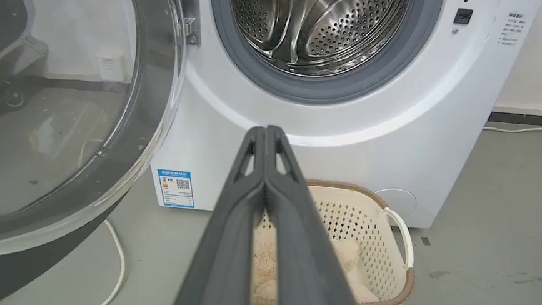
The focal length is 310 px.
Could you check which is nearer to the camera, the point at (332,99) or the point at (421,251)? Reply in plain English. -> The point at (332,99), it seems.
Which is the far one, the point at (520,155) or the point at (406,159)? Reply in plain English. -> That's the point at (520,155).
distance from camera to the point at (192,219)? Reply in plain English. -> The camera is 71.3 cm from the point at (192,219).
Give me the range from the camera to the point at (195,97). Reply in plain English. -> The camera is 52.2 cm from the point at (195,97).
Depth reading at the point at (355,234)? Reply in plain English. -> Maybe 65.3 cm.
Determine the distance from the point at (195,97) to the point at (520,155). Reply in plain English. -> 104.4 cm
